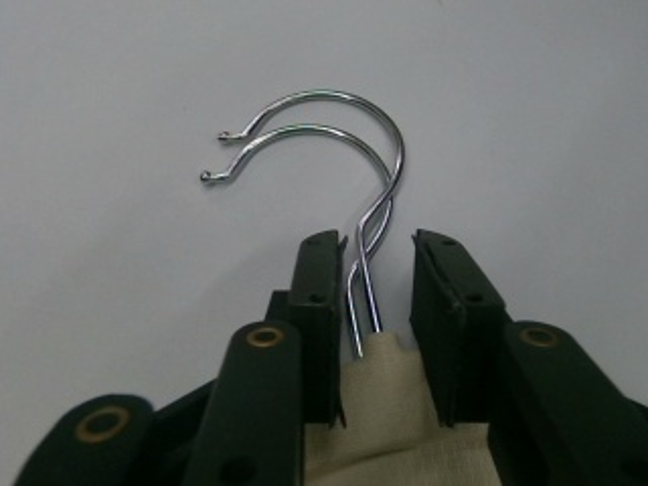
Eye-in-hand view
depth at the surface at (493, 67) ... 14 cm.
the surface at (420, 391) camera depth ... 9 cm.
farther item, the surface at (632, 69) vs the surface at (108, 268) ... The surface at (632, 69).
